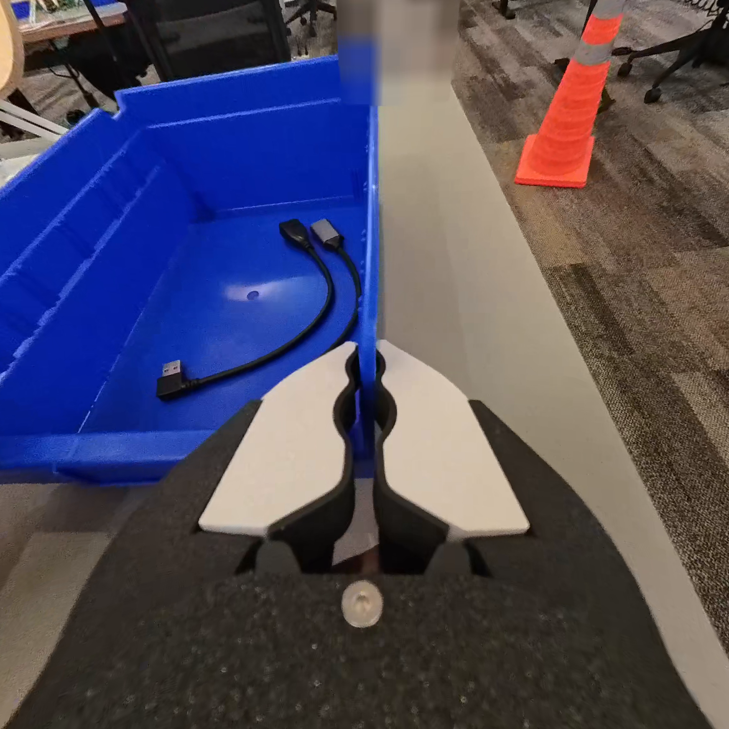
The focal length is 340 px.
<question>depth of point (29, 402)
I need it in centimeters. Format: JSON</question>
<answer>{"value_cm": 18.5}</answer>
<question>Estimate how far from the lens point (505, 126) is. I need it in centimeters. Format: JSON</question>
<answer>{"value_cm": 190.8}</answer>
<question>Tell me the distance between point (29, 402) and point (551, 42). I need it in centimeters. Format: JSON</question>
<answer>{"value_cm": 371.7}</answer>
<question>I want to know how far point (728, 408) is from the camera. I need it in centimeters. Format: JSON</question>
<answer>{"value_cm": 87.6}</answer>
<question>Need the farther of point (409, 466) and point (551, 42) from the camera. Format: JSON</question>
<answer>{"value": "point (551, 42)"}</answer>
